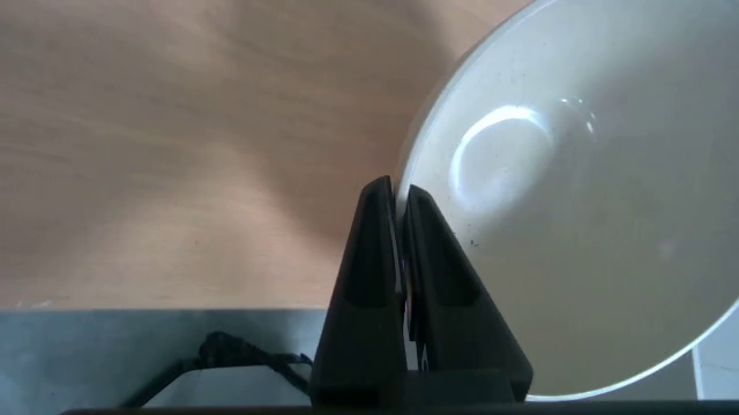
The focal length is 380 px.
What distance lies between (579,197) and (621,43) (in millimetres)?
70

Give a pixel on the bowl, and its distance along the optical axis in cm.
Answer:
(577, 231), 18.5 cm

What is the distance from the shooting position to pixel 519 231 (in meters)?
0.18

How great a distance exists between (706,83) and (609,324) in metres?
0.11

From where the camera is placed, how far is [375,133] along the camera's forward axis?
160mm

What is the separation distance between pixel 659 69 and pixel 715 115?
0.03 metres

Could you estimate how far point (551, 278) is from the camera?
0.18 m

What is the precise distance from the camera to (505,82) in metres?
0.15

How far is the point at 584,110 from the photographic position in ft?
0.56

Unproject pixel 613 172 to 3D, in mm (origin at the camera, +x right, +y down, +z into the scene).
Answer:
(116, -19, 178)

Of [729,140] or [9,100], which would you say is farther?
[729,140]

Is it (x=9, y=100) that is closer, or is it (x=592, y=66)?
(x=9, y=100)

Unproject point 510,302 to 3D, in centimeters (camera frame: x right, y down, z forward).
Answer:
(6.5, 4.2, 17.3)

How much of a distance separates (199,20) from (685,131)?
0.647ft

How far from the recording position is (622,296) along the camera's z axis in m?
0.17

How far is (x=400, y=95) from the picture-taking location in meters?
0.17

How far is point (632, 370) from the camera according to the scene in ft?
0.51
